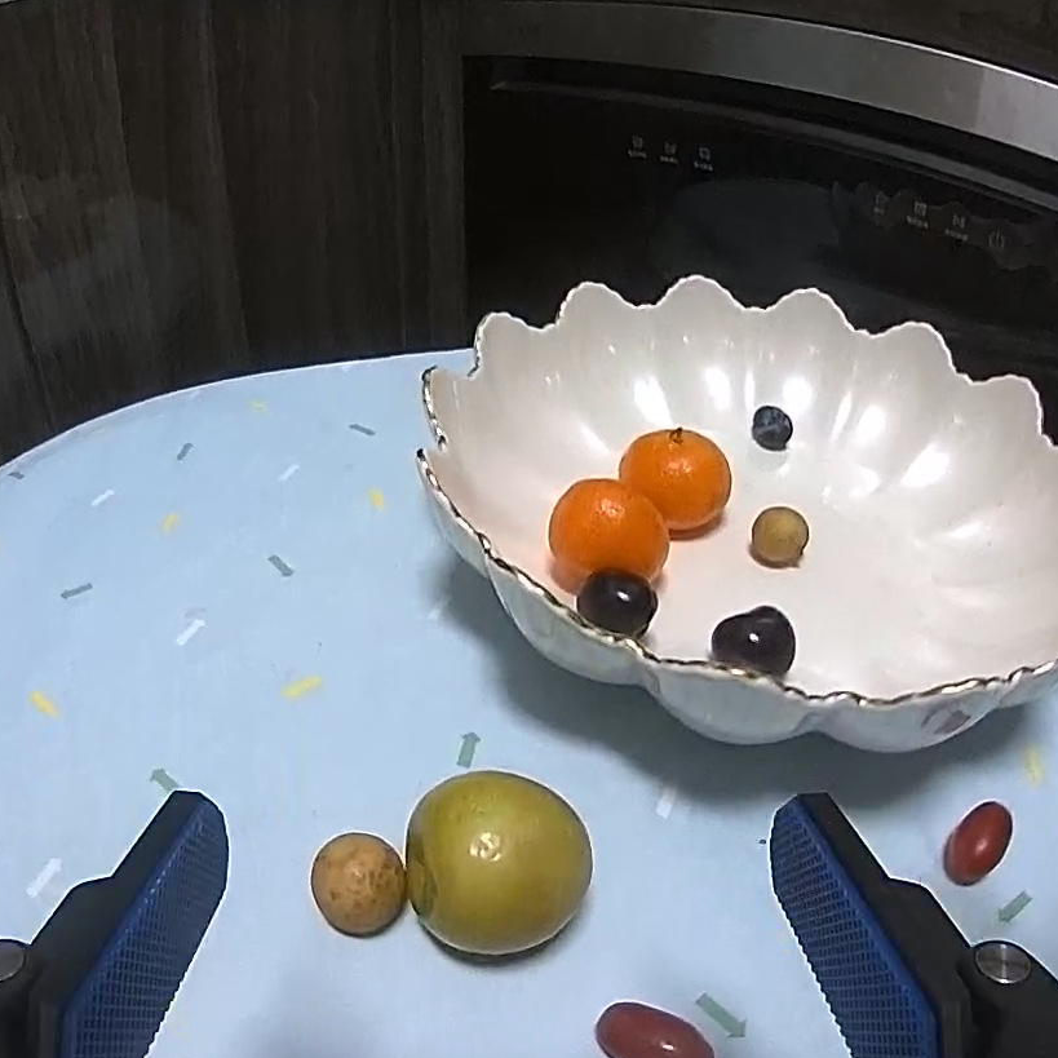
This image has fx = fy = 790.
[request] If the photo is flipped horizontally, on which side of the green fruit at column 496, row 854 would the red date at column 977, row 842 appear: left or right?
[reply] left
[request] If a bug swapped left and right in a detector, which object would it wrongly call the left one, the red date or the green fruit at column 496, row 854?
[reply] the red date
